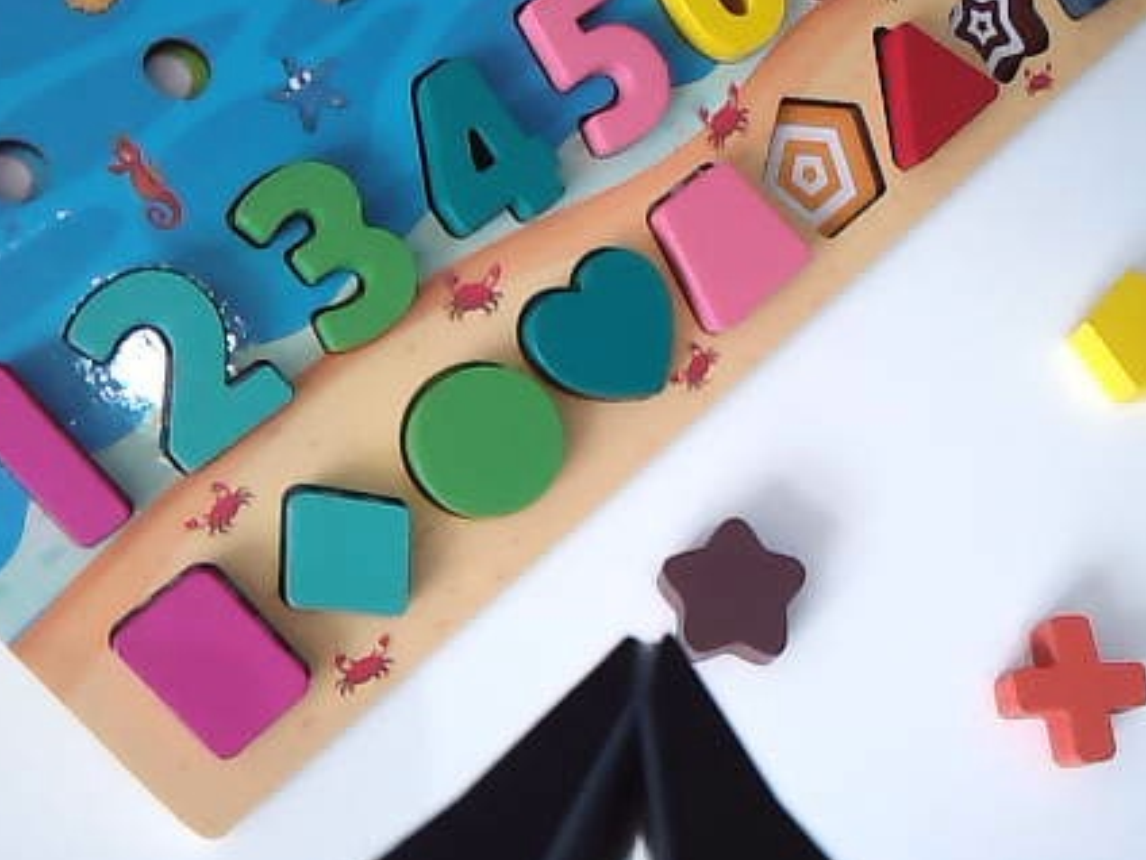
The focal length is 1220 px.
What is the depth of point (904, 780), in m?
0.280
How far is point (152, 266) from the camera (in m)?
0.241
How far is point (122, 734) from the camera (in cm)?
24.0
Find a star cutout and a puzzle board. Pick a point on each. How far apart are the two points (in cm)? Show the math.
Star cutout: at (731, 590), depth ≈ 27.6 cm
Puzzle board: at (244, 20), depth ≈ 25.1 cm
Difference in the image plane ≈ 15.5 cm
Depth difference = 27.6 - 25.1 = 2.5 cm
Distance = √(difference in the image plane² + depth difference²) = √(15.5² + 2.5²) = 15.7 cm
